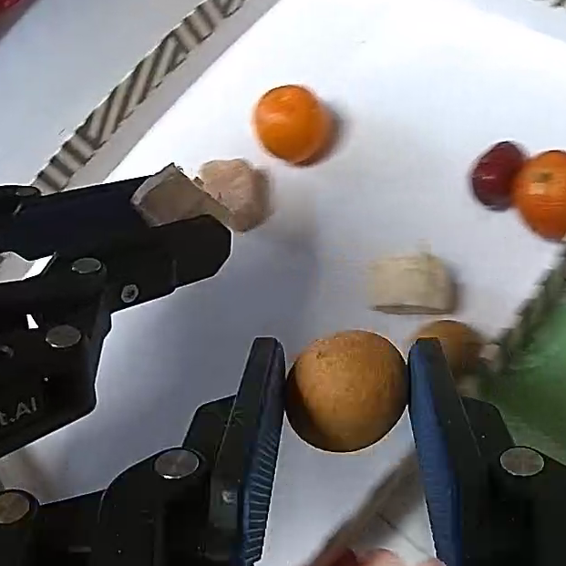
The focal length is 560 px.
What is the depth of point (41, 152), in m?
1.937
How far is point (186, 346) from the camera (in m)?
0.228
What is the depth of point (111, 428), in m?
0.221
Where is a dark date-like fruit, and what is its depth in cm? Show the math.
Pixel: (495, 169)
Opposite edges: (484, 205), (507, 141)
Size in the image = √((507 - 484)² + (205 - 141)²) = 68 px
True size ≈ 2.6 cm
Depth = focal length × true size / size in the image = 560 × 2.6 / 68 = 21.4 cm
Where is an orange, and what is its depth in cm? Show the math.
Pixel: (293, 123)
Opposite edges: (262, 95), (321, 153)
Size in the image = √((321 - 262)² + (153 - 95)²) = 83 px
True size ≈ 3.6 cm
Depth = focal length × true size / size in the image = 560 × 3.6 / 83 = 24.3 cm
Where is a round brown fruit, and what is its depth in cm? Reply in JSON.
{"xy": [348, 383], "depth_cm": 10.9}
